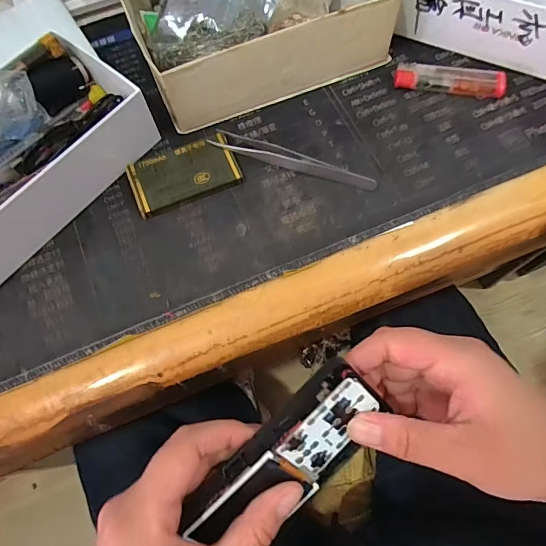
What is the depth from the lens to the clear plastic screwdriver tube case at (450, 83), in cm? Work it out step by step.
Opposite edges: (393, 76), (507, 86)
Real span parallel to the image plane ≈ 9.2 cm
Span in the image = √((507 − 393)² + (86 − 76)²) = 114 px
Focal length ≈ 420 px
Depth = focal length × real span ÷ span in the image = 420 × 9.2 ÷ 114 = 33.9 cm
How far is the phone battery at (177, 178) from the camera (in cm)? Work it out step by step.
Opposite edges: (133, 194), (234, 155)
Real span parallel to the image plane ≈ 8.2 cm
Span in the image = √((234 − 133)² + (194 − 155)²) = 108 px
Depth = focal length × real span ÷ span in the image = 420 × 8.2 ÷ 108 = 31.9 cm
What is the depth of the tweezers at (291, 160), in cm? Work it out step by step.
Opposite edges: (217, 132), (377, 186)
Real span parallel to the image plane ≈ 12.8 cm
Span in the image = √((377 − 217)² + (186 − 132)²) = 169 px
Depth = focal length × real span ÷ span in the image = 420 × 12.8 ÷ 169 = 31.8 cm
